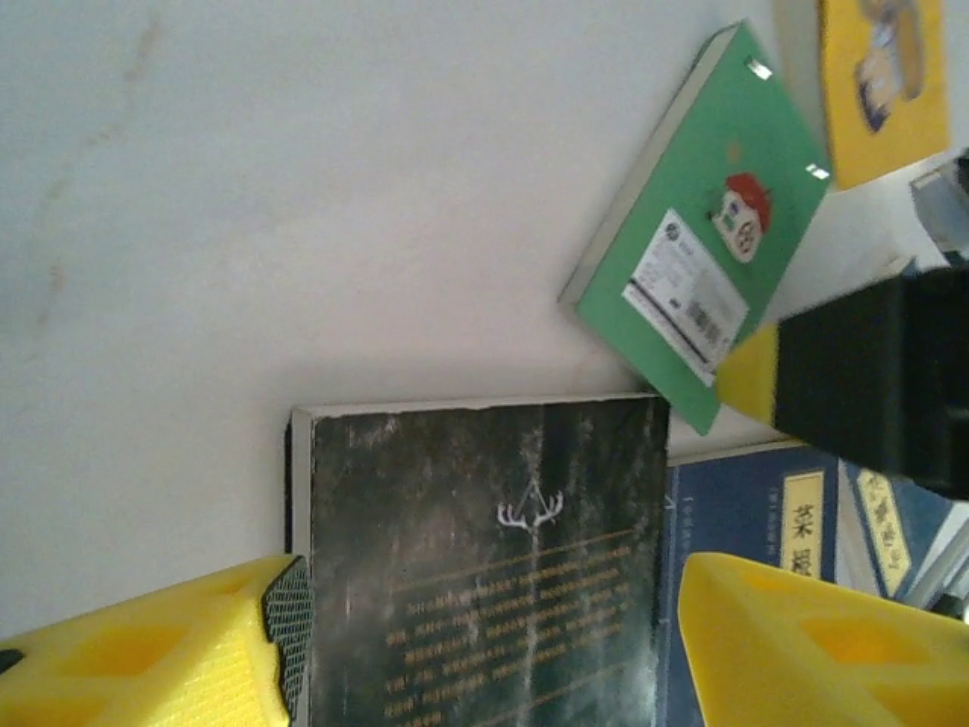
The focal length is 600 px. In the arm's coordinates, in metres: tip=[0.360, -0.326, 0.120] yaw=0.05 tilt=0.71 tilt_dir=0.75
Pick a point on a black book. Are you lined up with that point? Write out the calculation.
Black book: pixel (479, 536)
Where the gripper would land if it went straight down: (335, 483)
Offset right in the image: about 0.047 m
Offset up in the image: about -0.024 m
Image right, in the arm's axes = (cos(yaw), sin(yaw)) = (cos(0.05), sin(0.05)) = (0.999, 0.050)
Image up, in the arm's axes = (-sin(yaw), cos(yaw)) = (-0.050, 0.999)
Move = offset right * image right + offset up * image up = 0.047 * (0.999, 0.050) + (-0.024) * (-0.050, 0.999) = (0.048, -0.022) m
New position = tip + move = (0.360, -0.326) + (0.048, -0.022) = (0.408, -0.348) m
Distance to move = sqrt(0.048^2 + (-0.022)^2) = 0.053 m
Lined up (within 0.02 m)? 0.053 >= 0.02, so no
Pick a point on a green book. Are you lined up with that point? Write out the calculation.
Green book: pixel (674, 280)
Where the gripper would land if it went straight down: (335, 483)
Offset right in the image: about 0.136 m
Offset up in the image: about 0.060 m
Image right, in the arm's axes = (cos(yaw), sin(yaw)) = (cos(0.05), sin(0.05)) = (0.999, 0.050)
Image up, in the arm's axes = (-sin(yaw), cos(yaw)) = (-0.050, 0.999)
Move = offset right * image right + offset up * image up = 0.136 * (0.999, 0.050) + 0.060 * (-0.050, 0.999) = (0.133, 0.067) m
New position = tip + move = (0.360, -0.326) + (0.133, 0.067) = (0.493, -0.259) m
Distance to move = sqrt(0.133^2 + 0.067^2) = 0.149 m
Lined up (within 0.02 m)? 0.149 >= 0.02, so no
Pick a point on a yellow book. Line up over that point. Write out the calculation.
Yellow book: pixel (883, 49)
Where the gripper would land if it went straight down: (335, 483)
Offset right in the image: about 0.291 m
Offset up in the image: about 0.186 m
Image right, in the arm's axes = (cos(yaw), sin(yaw)) = (cos(0.05), sin(0.05)) = (0.999, 0.050)
Image up, in the arm's axes = (-sin(yaw), cos(yaw)) = (-0.050, 0.999)
Move = offset right * image right + offset up * image up = 0.291 * (0.999, 0.050) + 0.186 * (-0.050, 0.999) = (0.281, 0.200) m
New position = tip + move = (0.360, -0.326) + (0.281, 0.200) = (0.641, -0.126) m
Distance to move = sqrt(0.281^2 + 0.200^2) = 0.345 m
Lined up before moving (within 0.02 m)? 0.345 >= 0.02, so no
